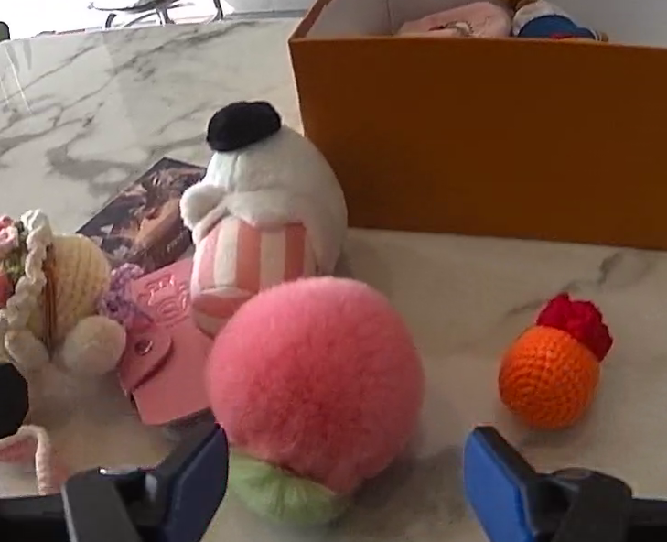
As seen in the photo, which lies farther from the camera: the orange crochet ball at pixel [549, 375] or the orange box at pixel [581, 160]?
The orange box is farther.

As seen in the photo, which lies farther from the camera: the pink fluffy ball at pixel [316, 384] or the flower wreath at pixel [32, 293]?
The flower wreath is farther.

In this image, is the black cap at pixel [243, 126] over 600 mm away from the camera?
No.

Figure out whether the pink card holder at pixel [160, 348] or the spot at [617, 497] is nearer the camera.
The spot at [617, 497] is the nearer one.

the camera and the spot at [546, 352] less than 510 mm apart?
Yes.

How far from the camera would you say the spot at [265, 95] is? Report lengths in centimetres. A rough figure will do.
The spot at [265, 95] sits about 52 cm away.

